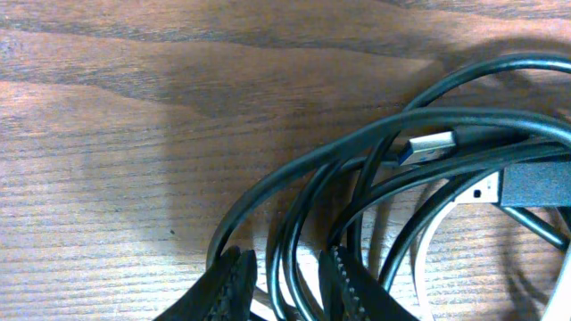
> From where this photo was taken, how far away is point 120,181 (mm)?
96
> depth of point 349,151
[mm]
92
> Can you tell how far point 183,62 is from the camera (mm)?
90
